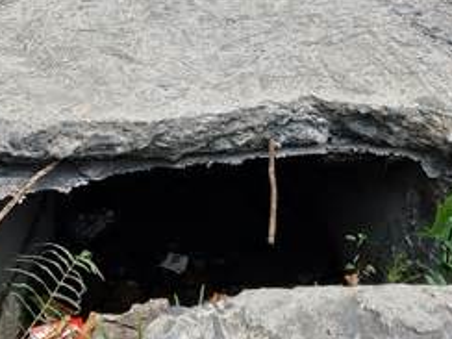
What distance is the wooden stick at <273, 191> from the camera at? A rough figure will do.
approx. 64 centimetres

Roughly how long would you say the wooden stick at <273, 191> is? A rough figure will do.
approx. 10 centimetres

